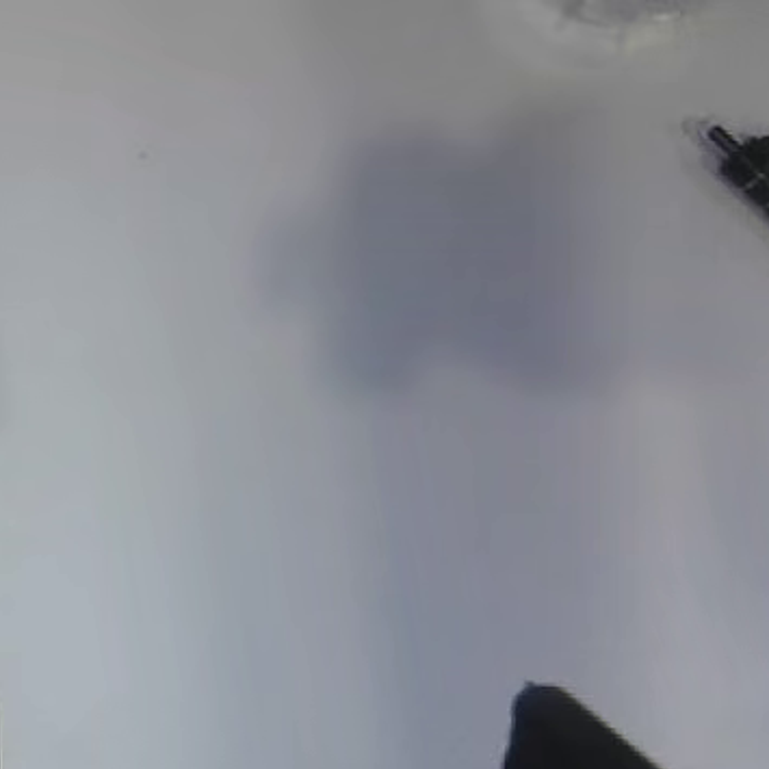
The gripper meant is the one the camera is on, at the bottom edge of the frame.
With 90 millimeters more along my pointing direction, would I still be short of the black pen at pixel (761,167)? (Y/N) Y.
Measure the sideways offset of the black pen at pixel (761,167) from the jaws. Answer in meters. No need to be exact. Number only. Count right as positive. 0.14
